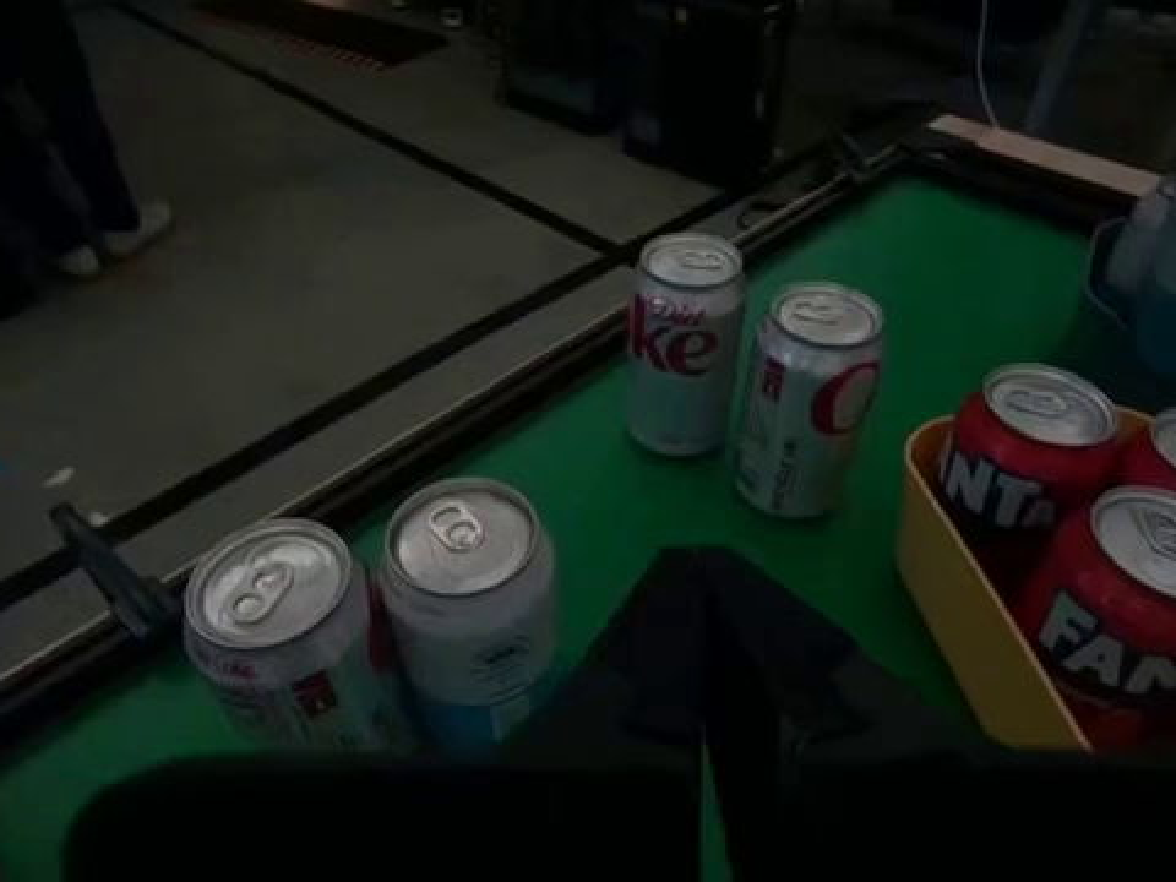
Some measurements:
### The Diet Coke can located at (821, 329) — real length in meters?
0.13 m.

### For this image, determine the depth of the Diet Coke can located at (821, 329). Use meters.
0.38 m.

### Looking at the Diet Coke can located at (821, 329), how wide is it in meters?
0.06 m.

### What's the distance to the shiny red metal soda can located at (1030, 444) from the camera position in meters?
0.33 m.

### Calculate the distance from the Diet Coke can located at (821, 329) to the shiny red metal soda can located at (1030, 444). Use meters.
0.11 m.

